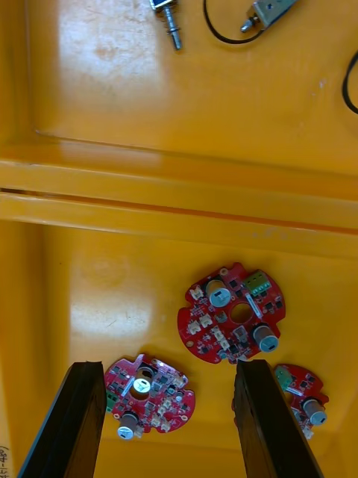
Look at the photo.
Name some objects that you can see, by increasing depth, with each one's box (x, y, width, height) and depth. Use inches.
1. yellow plastic bin: [0, 0, 358, 478], 6.0 in
2. red circuit board: [178, 263, 108, 101], 9.6 in
3. red circuit board: [104, 354, 91, 84], 10.5 in
4. red circuit board: [274, 364, 55, 75], 10.9 in

